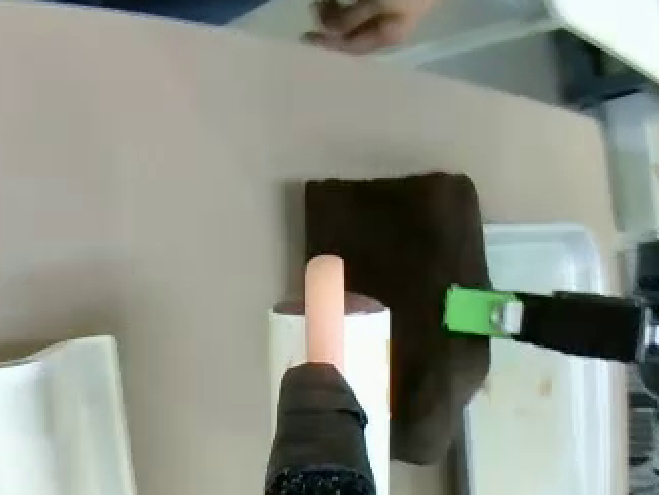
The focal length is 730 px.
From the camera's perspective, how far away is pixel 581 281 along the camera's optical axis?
0.753 m

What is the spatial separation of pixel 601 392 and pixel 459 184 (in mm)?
464

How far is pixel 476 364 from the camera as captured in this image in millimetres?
398

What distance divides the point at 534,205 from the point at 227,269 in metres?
0.400

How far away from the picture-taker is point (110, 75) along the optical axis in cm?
34.9

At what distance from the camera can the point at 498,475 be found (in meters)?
0.591

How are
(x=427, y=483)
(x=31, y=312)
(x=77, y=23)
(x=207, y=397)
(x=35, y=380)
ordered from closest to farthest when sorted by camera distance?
(x=35, y=380)
(x=31, y=312)
(x=77, y=23)
(x=207, y=397)
(x=427, y=483)

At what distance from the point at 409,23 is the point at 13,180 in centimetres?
48.1

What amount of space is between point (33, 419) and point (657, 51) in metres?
1.309

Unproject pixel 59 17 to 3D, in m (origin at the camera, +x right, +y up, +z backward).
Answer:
(-0.127, 0.115, -0.330)

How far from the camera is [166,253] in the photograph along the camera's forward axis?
1.193 feet

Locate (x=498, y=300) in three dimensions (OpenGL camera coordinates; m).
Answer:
(0.087, -0.026, -0.373)

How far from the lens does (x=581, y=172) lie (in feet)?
2.656

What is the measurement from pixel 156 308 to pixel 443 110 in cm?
32.5

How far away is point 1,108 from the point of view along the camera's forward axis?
0.302 m

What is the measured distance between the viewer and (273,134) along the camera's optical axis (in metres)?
0.433

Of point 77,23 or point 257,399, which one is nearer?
point 77,23

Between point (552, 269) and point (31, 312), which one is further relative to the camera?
point (552, 269)

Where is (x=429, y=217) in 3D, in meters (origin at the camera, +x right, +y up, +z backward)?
(0.055, 0.017, -0.403)

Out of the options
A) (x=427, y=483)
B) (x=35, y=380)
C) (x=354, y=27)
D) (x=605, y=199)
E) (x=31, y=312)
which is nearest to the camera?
(x=35, y=380)

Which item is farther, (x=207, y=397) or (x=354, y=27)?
(x=354, y=27)

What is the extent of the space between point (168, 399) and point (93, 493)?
0.086m

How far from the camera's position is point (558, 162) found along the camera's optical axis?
758mm
